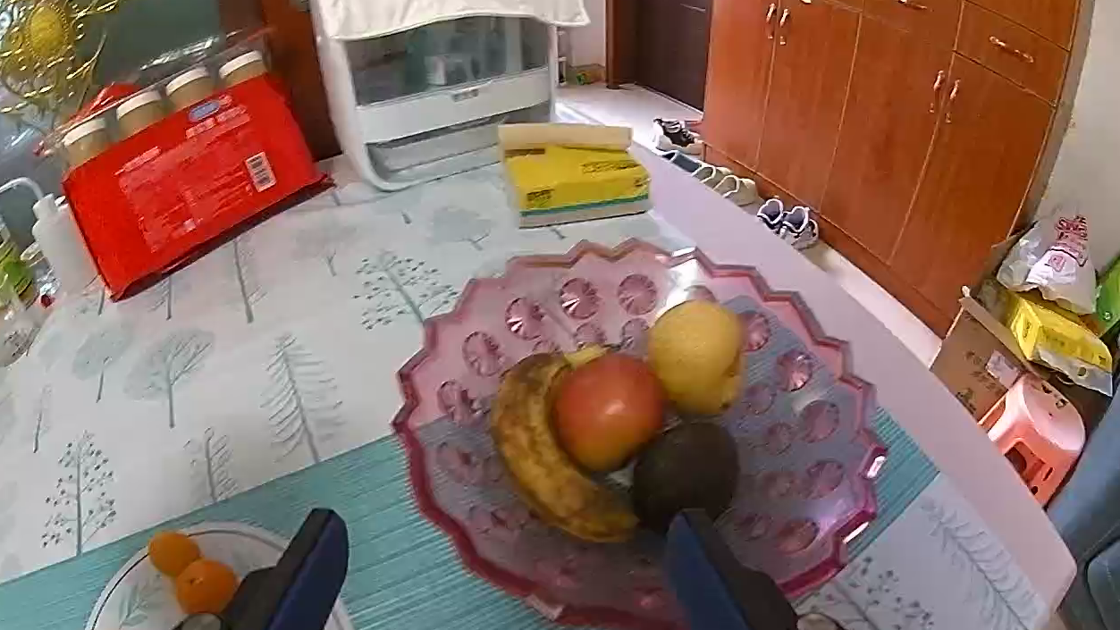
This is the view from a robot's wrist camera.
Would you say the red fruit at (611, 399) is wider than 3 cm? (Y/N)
Y.
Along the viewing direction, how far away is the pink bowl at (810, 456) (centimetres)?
28.3 cm.
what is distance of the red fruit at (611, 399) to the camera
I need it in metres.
0.294 m.
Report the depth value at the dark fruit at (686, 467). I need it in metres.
0.269 m.
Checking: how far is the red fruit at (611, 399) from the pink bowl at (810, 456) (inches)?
5.0 in.
